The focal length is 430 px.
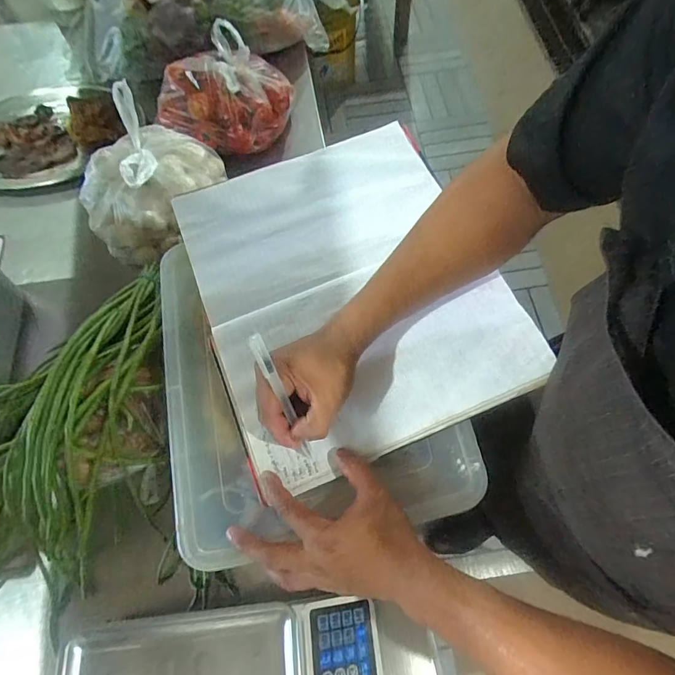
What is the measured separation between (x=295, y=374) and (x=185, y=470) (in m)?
0.179

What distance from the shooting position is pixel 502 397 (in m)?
0.433

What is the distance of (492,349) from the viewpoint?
0.455 m

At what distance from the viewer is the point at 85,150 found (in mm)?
902

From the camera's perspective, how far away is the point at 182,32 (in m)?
0.911

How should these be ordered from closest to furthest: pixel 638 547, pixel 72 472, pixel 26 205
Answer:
pixel 638 547 → pixel 72 472 → pixel 26 205

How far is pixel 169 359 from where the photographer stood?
49.4 centimetres

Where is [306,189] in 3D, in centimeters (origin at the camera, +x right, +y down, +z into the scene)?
(-3.9, -18.9, 57.9)

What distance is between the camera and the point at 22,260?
0.763 m

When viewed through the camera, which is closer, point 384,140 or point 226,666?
point 226,666

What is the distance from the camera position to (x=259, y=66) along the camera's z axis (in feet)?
2.716

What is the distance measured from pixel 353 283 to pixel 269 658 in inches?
16.09

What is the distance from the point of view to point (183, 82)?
0.800m

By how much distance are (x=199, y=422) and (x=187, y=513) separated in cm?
9.9

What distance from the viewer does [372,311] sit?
421mm

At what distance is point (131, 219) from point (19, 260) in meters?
0.243

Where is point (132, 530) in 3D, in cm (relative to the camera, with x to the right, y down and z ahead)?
(-28.5, 27.2, 59.4)

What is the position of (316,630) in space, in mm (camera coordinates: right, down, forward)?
(-23, 323, 451)

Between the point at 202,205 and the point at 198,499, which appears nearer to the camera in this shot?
the point at 198,499

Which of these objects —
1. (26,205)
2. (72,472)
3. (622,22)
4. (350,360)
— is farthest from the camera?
(26,205)

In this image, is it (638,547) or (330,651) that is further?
(330,651)

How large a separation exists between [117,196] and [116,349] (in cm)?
28.2

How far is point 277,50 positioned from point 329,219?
2.085 ft
